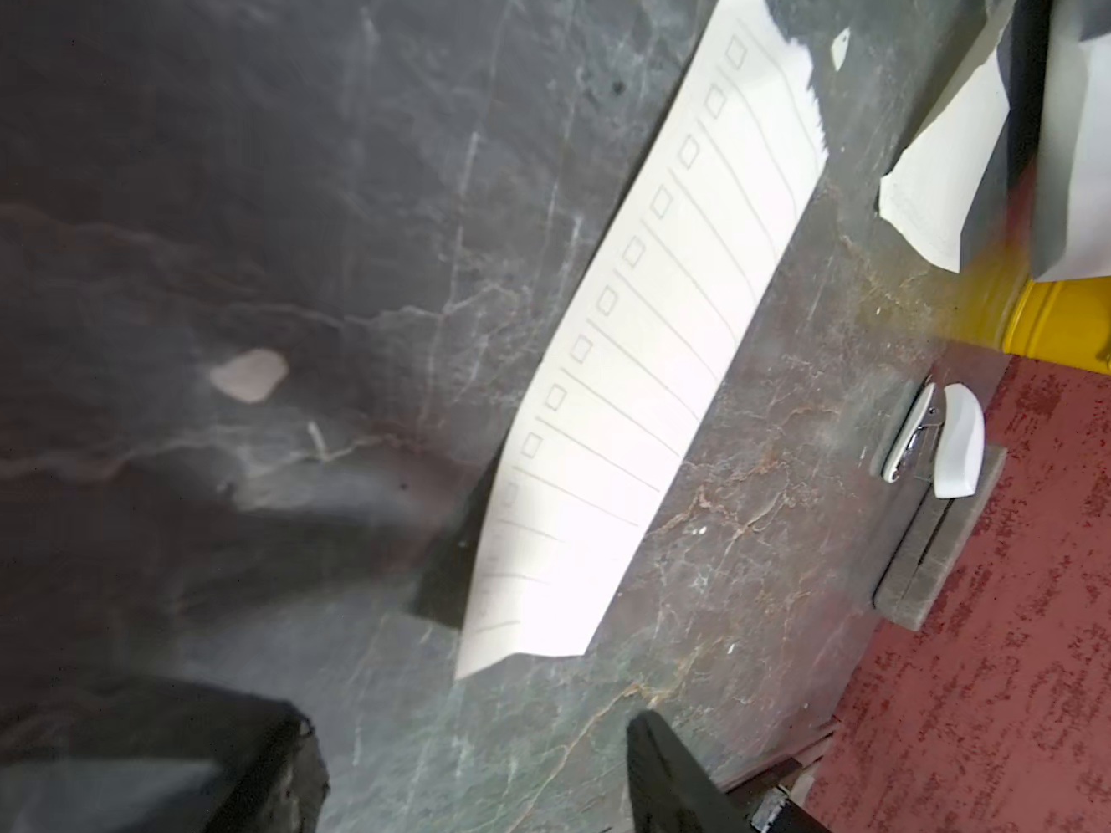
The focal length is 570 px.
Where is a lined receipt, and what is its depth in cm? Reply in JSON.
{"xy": [642, 348], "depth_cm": 12.5}
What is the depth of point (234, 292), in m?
0.07
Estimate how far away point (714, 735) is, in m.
0.29
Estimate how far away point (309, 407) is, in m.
0.08
